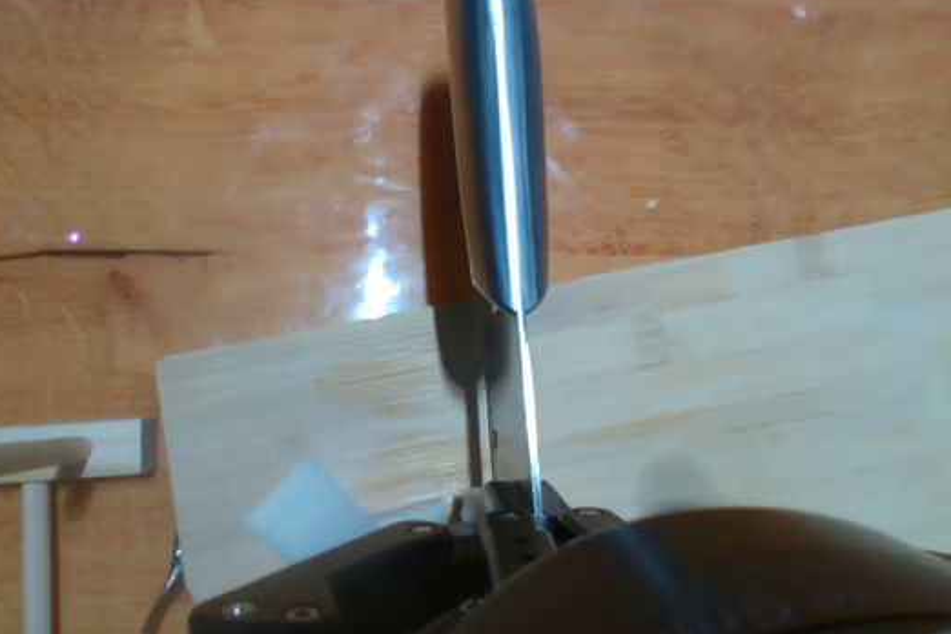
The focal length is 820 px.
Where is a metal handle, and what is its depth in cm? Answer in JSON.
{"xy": [496, 70], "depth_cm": 18.1}
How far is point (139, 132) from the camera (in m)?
0.320
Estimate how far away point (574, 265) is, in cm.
31.4
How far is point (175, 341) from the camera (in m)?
0.310
